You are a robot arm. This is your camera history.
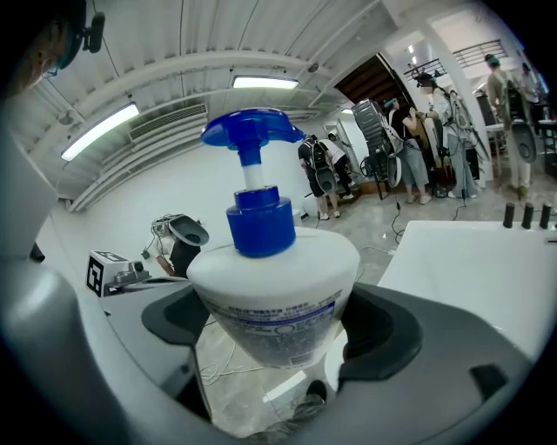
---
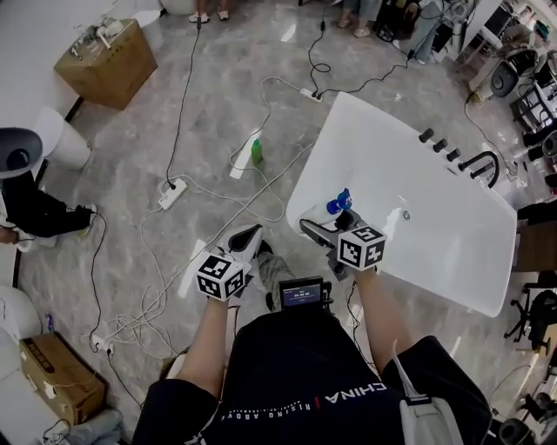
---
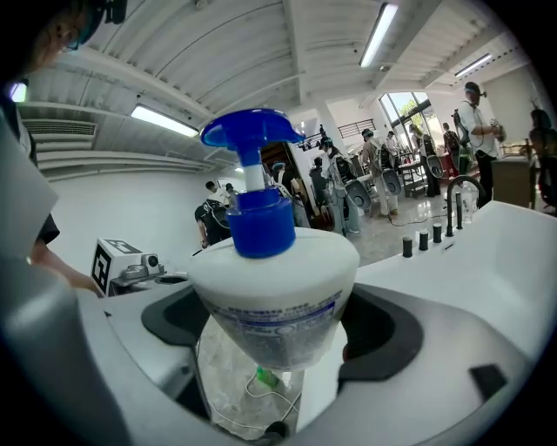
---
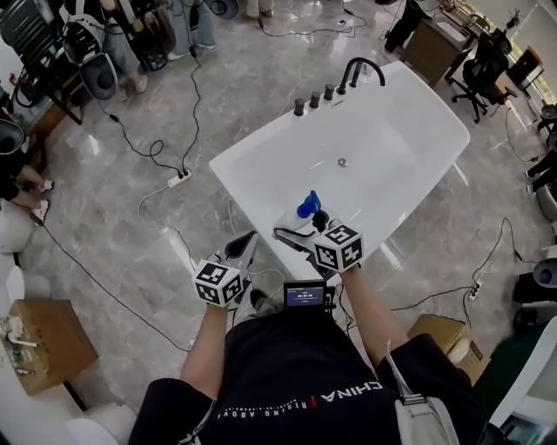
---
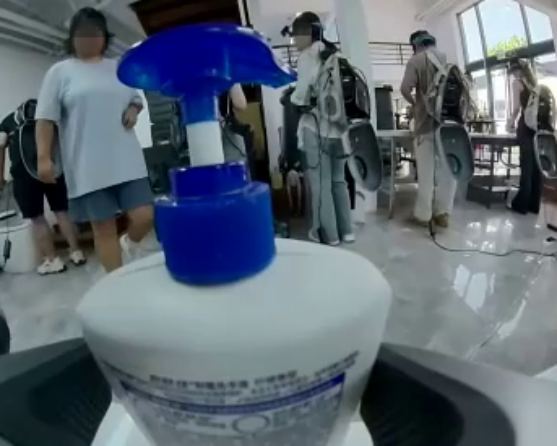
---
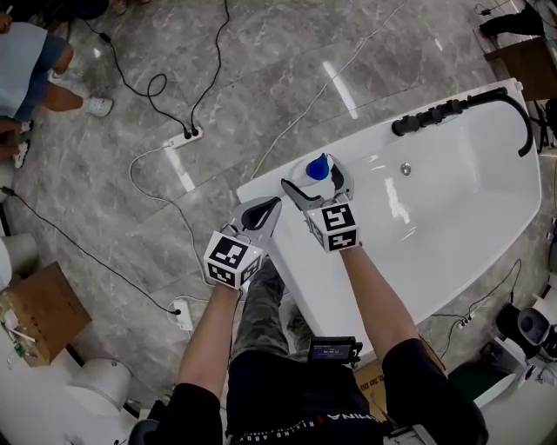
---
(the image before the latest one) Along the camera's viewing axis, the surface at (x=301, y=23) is 1.5 m out.
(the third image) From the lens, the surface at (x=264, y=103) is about 2.2 m away.
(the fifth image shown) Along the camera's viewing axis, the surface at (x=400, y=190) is 3.3 m out.
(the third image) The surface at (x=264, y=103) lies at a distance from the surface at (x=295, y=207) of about 2.3 m.
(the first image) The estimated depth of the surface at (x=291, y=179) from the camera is 3.2 m.
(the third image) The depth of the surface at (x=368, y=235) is 1.8 m.
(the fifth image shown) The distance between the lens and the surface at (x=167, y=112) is 2.4 m.
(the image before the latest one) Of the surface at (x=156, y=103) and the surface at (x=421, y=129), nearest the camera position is the surface at (x=421, y=129).
